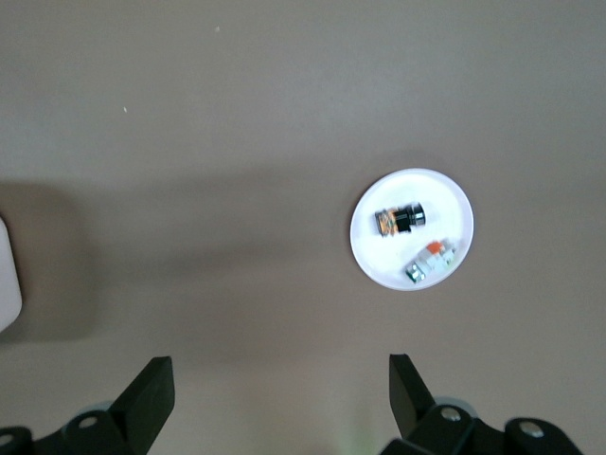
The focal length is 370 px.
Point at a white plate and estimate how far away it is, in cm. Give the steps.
Pixel: (383, 256)
Endpoints: (350, 229), (472, 229)
Apparent size = 472 - 350 = 122 px
Real size ≈ 18.4 cm
Distance from the camera = focal length × real size / apparent size = 370 × 18.4 / 122 = 55.8 cm
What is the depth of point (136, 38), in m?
0.482
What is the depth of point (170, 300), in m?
0.576
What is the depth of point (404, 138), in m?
0.525
